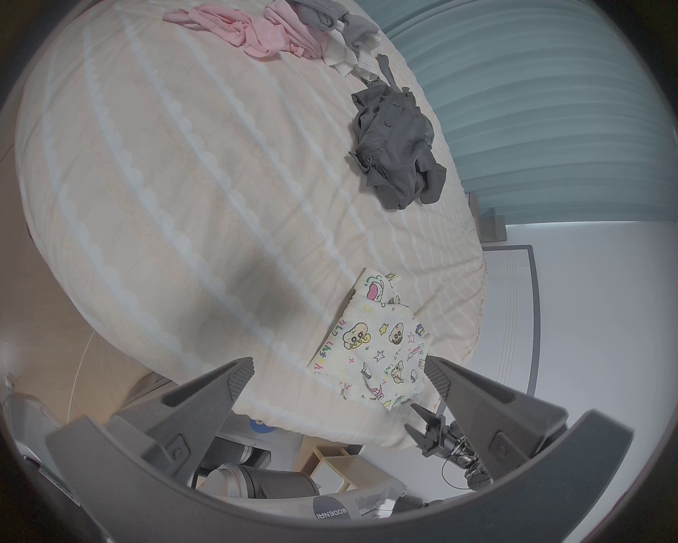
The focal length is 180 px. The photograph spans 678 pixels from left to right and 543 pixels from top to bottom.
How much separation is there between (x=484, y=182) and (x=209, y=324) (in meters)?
1.855

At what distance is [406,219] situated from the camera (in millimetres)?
430

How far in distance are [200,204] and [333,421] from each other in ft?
1.267

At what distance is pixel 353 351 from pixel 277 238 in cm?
18.4

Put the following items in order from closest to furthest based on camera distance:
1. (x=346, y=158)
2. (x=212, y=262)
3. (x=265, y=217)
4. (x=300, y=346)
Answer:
(x=212, y=262) → (x=265, y=217) → (x=300, y=346) → (x=346, y=158)

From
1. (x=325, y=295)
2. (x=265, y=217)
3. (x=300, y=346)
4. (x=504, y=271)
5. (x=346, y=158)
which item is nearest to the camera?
(x=265, y=217)

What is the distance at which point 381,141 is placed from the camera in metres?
0.254

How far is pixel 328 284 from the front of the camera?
0.885ft

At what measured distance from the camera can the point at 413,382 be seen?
366mm

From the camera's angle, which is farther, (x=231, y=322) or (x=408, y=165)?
(x=408, y=165)

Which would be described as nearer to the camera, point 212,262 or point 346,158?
point 212,262

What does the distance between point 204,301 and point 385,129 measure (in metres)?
0.352

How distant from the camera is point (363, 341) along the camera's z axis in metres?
0.261

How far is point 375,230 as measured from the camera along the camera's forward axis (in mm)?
345

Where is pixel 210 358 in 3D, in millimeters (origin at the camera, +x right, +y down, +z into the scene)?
(-138, 94, 161)

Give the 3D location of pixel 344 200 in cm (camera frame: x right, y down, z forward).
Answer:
(1.0, -11.8, 29.2)

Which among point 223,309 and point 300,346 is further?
point 300,346

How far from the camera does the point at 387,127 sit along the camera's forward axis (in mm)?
251

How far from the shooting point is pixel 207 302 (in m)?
0.161

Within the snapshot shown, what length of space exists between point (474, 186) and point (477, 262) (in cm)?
94.2

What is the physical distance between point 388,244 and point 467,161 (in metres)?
1.402

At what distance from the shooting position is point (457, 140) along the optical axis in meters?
1.026

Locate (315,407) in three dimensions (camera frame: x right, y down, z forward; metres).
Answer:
(-0.037, 0.216, 0.250)
